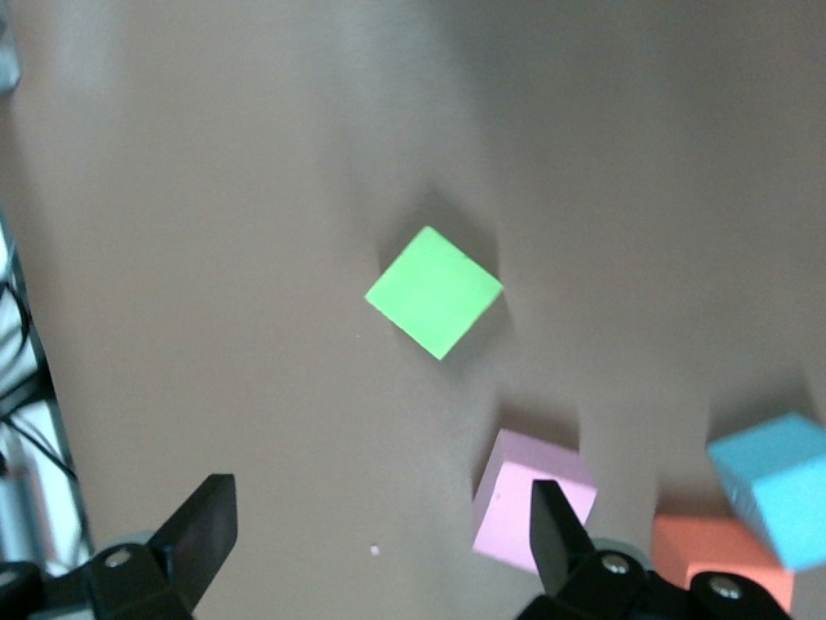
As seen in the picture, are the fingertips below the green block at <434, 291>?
Yes.
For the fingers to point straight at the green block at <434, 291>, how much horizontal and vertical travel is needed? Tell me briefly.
I'd say 2 cm right and 6 cm up.
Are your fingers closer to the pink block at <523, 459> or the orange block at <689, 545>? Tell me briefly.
The pink block is closer.
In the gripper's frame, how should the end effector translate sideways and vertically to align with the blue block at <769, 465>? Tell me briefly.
Move the gripper 23 cm right and 4 cm down.
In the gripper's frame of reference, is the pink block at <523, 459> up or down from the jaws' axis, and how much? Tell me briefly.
Move 4 cm down.
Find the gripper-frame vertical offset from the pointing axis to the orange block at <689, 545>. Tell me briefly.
It's 11 cm down.
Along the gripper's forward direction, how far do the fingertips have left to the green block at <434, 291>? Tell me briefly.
Around 15 cm to go.
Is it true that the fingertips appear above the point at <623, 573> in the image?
Yes.
